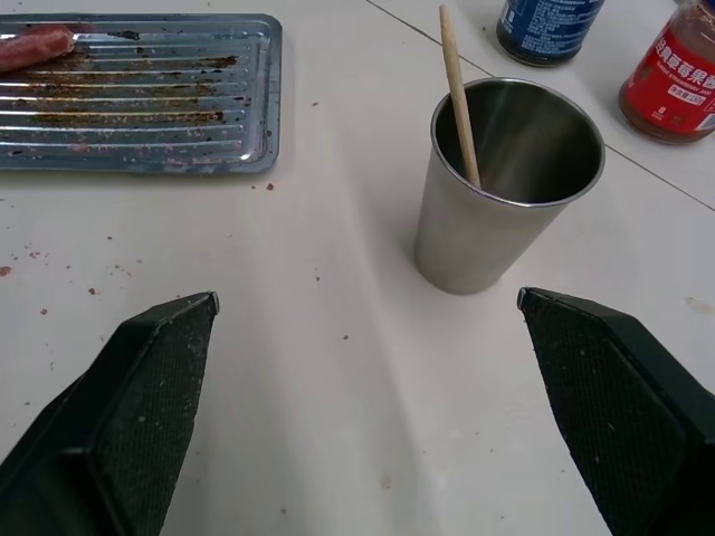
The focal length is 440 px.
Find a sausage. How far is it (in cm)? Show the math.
Position in the image: (40, 44)
Edges: (30, 30), (39, 61)
Size in pixels = √((39 − 30)² + (61 − 30)²) = 32 px
Actual size ≈ 2.1 cm
Distance from the camera = focal length × actual size / size in pixels = 440 × 2.1 / 32 = 28.9 cm
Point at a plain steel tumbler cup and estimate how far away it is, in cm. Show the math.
Position in the image: (540, 145)
Edges: (416, 243), (564, 97)
Size in pixels = √((564 − 416)² + (243 − 97)²) = 208 px
Actual size ≈ 8.8 cm
Distance from the camera = focal length × actual size / size in pixels = 440 × 8.8 / 208 = 18.6 cm
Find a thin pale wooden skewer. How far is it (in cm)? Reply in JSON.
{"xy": [450, 53], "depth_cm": 16.2}
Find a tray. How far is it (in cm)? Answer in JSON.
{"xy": [158, 94], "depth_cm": 28.0}
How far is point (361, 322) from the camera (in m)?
0.216
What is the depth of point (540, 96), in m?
0.179
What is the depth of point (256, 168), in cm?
24.9
